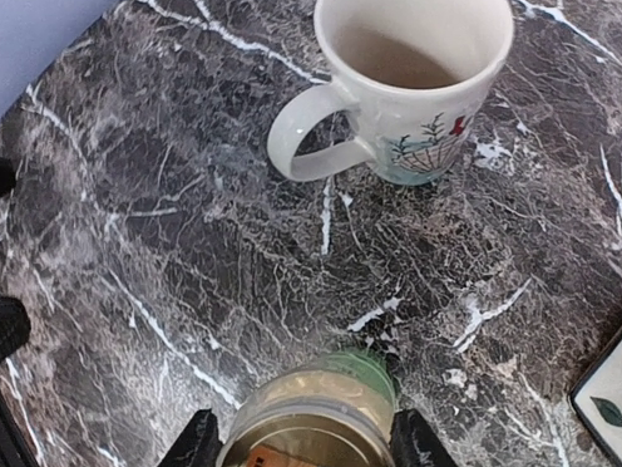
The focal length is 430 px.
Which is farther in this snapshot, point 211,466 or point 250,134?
point 250,134

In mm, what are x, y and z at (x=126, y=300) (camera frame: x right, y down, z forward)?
(-145, 54, 315)

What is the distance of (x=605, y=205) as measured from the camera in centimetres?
26.7

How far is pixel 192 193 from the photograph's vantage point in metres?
0.325

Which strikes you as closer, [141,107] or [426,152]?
[426,152]

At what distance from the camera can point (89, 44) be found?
0.390 meters

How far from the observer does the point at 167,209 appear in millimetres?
326

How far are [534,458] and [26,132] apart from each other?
21.29 inches

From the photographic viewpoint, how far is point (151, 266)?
31.7cm

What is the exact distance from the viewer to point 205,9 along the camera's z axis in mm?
369

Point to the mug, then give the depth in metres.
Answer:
(415, 62), 0.244 metres

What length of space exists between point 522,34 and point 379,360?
0.287 m

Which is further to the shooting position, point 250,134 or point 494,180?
point 250,134

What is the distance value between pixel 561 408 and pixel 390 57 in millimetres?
256

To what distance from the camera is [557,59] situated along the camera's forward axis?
11.69 inches

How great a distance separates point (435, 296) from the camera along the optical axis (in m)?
0.277

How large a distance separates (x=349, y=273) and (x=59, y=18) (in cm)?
43.0

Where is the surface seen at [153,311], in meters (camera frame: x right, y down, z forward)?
(-0.119, 0.060, 0.309)
